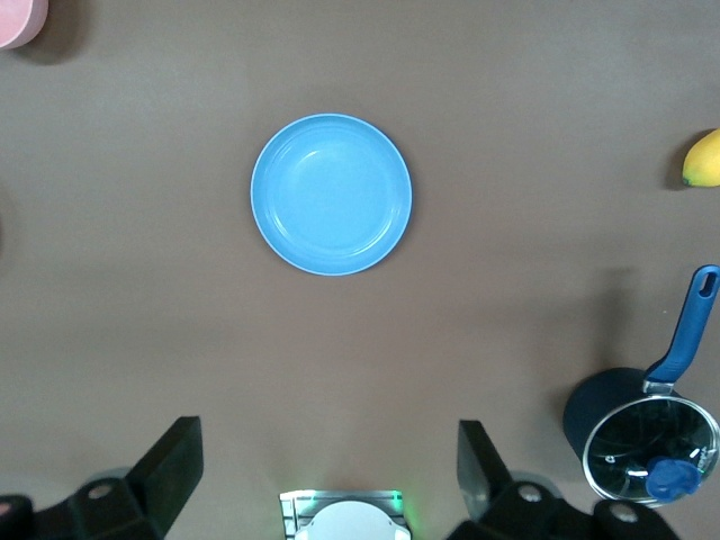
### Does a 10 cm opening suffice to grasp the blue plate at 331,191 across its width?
no

